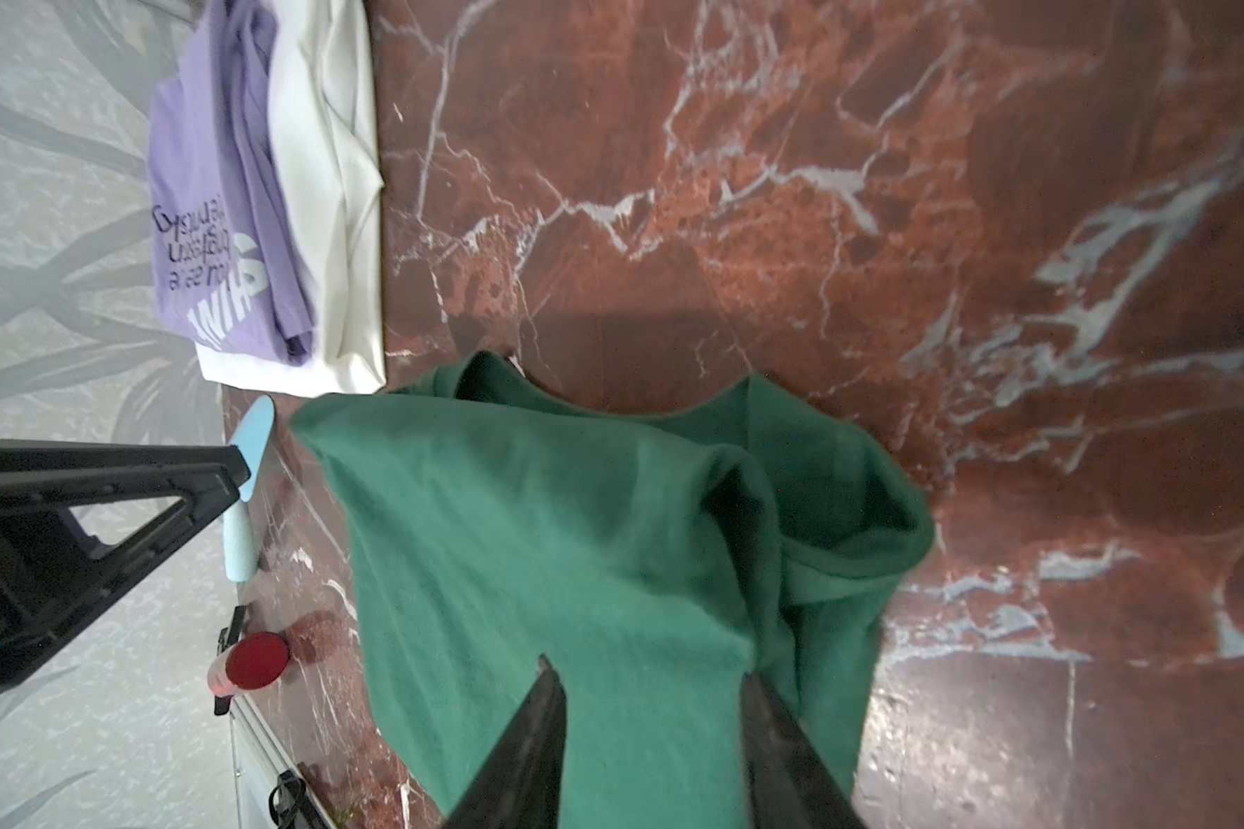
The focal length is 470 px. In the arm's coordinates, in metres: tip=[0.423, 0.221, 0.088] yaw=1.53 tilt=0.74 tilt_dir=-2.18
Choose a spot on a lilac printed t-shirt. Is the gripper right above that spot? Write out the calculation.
Lilac printed t-shirt: pixel (226, 284)
Spot straight below the gripper: (782, 565)
Gap right in the picture ~ -0.370 m
Gap up in the picture ~ 0.116 m
Picture right, in the arm's axes = (cos(yaw), sin(yaw)) = (cos(1.53), sin(1.53)) = (0.041, 0.999)
Picture up, in the arm's axes = (-sin(yaw), cos(yaw)) = (-0.999, 0.041)
Move = gap right * picture right + gap up * picture up = -0.370 * (0.041, 0.999) + 0.116 * (-0.999, 0.041) = (-0.131, -0.365) m
Target = tip + move = (0.423, 0.221) + (-0.131, -0.365) = (0.292, -0.144) m
Distance to move = sqrt((-0.131)**2 + (-0.365)**2) = 0.388 m
Lined up (within 0.02 m)? 0.388 >= 0.02, so no
